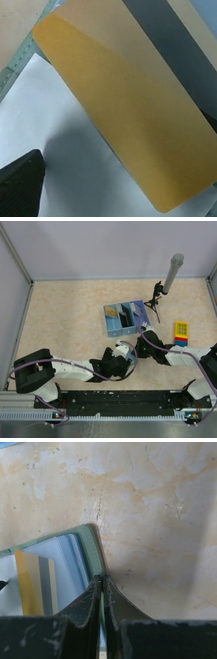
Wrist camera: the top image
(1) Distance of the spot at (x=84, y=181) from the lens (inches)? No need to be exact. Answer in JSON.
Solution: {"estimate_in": 6}
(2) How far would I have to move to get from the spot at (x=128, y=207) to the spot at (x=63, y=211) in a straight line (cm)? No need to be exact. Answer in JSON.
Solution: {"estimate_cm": 3}
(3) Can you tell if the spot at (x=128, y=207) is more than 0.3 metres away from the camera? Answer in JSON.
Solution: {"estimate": false}
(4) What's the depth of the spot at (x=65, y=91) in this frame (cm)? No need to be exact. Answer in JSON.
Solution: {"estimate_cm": 16}
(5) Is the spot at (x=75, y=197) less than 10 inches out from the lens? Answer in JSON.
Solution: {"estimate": true}
